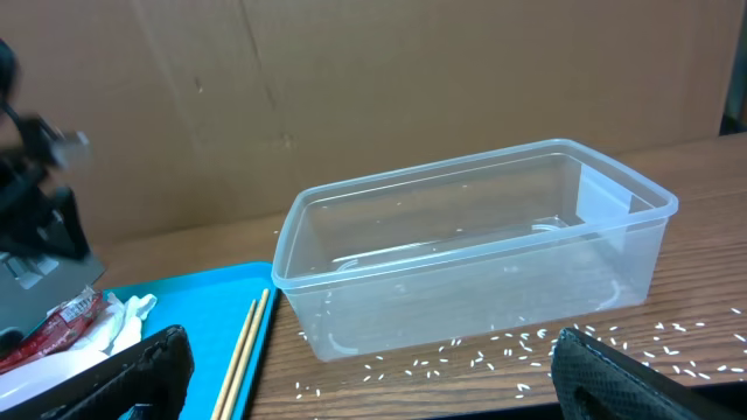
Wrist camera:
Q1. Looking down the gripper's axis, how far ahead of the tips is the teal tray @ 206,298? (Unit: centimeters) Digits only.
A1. 30.1

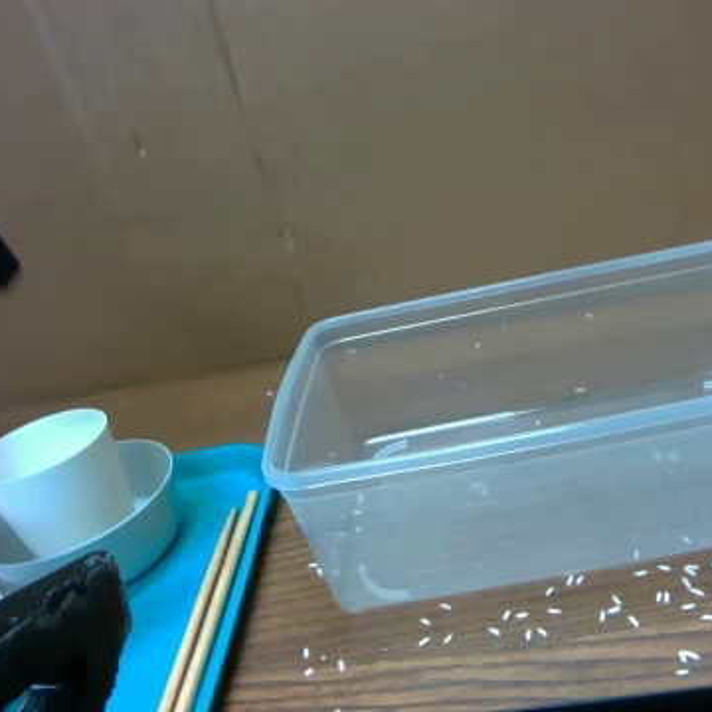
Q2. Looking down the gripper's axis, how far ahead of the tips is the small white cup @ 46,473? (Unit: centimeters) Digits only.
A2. 22.0

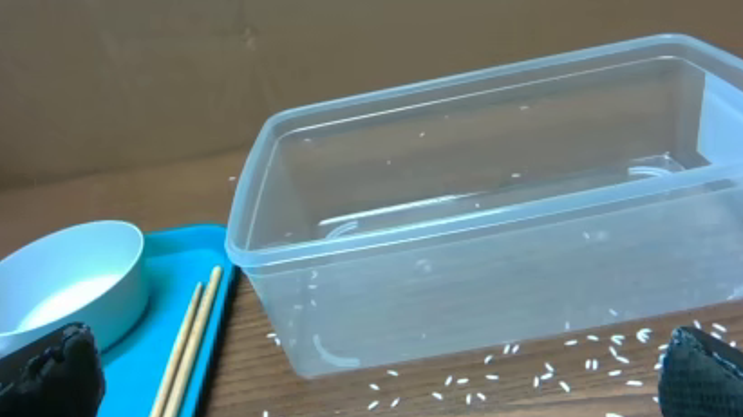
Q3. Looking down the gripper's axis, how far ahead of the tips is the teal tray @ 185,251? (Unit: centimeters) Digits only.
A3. 32.7

